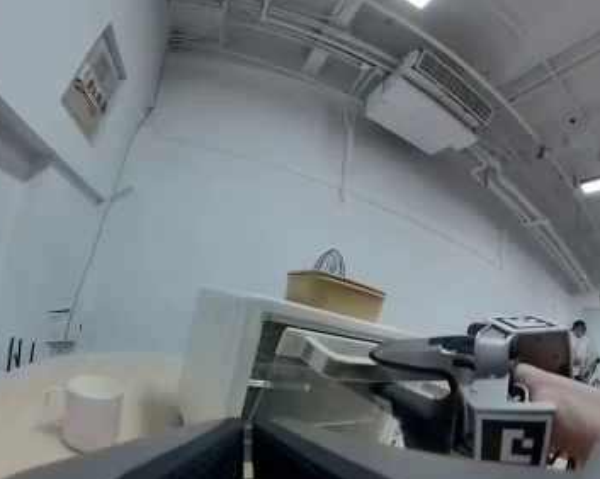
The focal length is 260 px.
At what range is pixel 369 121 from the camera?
2611 mm

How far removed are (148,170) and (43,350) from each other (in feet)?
4.71

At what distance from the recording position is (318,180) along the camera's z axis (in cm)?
225.3

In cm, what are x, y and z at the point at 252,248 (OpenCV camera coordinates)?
(-35.2, 6.5, 190.5)

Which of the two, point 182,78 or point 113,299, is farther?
point 182,78

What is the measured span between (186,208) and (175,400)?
156.6 cm

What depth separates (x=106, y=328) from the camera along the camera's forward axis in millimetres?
1368

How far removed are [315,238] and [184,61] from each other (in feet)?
6.42

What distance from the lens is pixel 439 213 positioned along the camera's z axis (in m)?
2.77

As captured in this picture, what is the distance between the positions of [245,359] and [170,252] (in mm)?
1632

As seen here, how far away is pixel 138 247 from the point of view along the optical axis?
5.181ft

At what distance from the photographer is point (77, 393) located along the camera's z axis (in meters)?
0.21

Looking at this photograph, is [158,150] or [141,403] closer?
[141,403]

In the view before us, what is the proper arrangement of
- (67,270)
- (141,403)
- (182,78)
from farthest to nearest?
(182,78) → (67,270) → (141,403)

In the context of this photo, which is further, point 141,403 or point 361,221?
point 361,221

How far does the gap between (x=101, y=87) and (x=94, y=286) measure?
1.28m

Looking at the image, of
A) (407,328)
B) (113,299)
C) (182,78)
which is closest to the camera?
(113,299)

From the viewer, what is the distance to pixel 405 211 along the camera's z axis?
257.2 centimetres

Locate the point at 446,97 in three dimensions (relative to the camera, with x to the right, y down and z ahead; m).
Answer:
(1.240, -1.214, 2.035)

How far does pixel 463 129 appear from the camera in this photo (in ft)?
7.23

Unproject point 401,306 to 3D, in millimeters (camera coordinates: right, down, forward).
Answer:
(976, 599, 2349)

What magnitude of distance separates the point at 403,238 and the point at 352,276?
70.8 centimetres

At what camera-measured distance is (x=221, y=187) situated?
1915 mm
